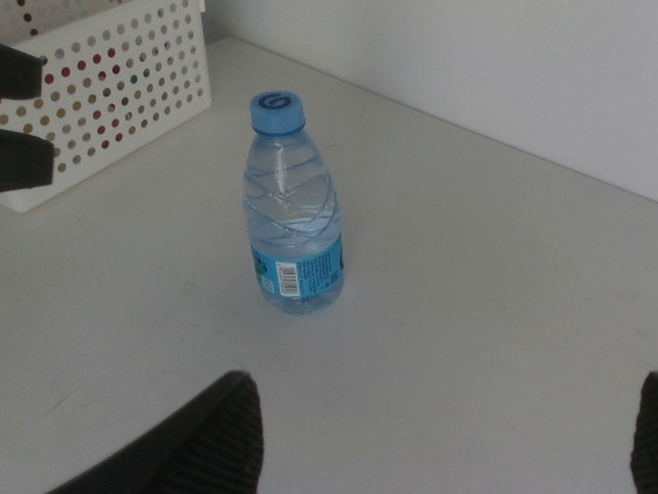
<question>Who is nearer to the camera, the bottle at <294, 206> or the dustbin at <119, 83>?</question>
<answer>bottle</answer>
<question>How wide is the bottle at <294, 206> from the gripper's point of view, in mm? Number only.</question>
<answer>63</answer>
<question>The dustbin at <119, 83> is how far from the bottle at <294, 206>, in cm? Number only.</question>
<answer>28.6</answer>
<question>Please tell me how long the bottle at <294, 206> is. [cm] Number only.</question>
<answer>16.2</answer>
